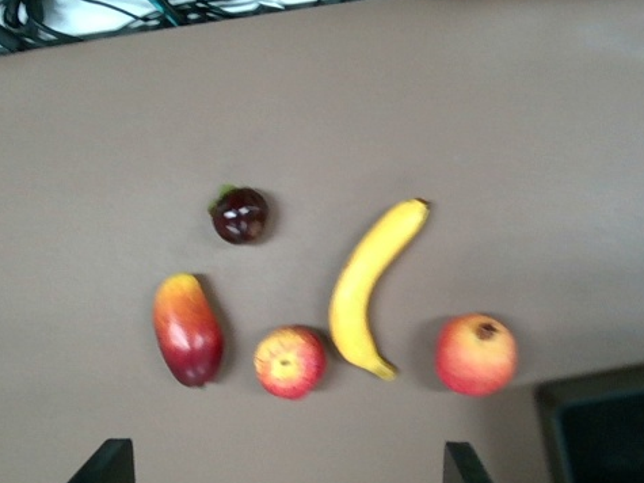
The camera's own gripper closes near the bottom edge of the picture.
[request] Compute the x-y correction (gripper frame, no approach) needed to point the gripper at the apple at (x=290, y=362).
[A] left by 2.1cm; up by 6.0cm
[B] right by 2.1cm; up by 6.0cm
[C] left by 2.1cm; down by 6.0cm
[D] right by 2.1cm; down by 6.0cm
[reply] C
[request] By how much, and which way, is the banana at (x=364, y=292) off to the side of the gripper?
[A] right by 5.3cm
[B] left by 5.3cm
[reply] A
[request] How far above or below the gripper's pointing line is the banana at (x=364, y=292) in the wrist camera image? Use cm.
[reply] Up by 0.7cm
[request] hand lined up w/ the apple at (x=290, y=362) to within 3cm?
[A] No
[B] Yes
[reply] A
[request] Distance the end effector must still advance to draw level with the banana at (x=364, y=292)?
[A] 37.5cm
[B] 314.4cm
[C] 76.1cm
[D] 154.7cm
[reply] A
